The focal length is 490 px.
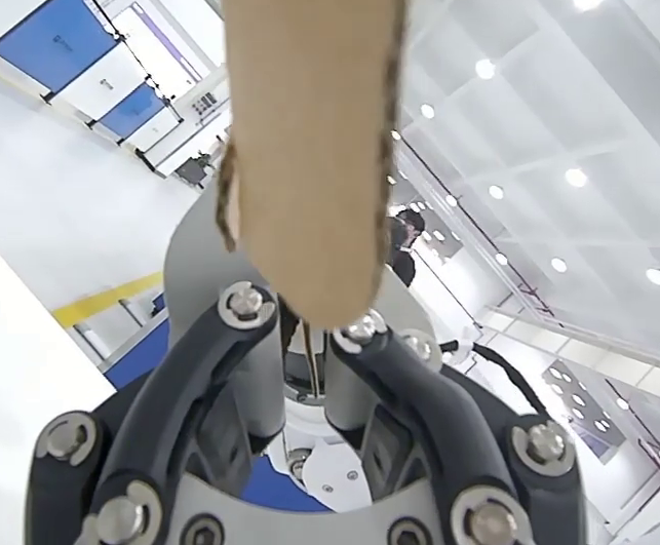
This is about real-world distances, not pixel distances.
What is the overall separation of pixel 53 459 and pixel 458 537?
57 mm

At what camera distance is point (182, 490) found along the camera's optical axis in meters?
0.069

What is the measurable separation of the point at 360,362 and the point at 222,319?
2.5 centimetres

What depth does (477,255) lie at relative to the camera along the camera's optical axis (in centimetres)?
705.7

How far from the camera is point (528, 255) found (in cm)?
661.5

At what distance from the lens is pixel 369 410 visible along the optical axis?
0.293 ft

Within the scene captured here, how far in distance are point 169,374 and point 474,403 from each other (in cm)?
4.9

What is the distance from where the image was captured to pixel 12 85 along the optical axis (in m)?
4.168

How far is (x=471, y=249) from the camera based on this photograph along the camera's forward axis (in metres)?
7.039

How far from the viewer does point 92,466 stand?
0.240 ft

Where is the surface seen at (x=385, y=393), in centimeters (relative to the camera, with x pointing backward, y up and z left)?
(-8.3, -1.9, -0.9)

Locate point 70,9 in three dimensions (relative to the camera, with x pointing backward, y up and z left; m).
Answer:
(-3.995, 2.362, 2.362)

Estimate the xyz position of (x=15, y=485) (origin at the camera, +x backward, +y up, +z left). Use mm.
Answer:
(-345, -150, 219)

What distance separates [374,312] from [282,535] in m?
0.042

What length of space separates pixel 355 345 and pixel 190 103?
6971 mm

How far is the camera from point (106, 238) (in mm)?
3627

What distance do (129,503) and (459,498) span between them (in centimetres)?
4.2

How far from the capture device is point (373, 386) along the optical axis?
0.084 m
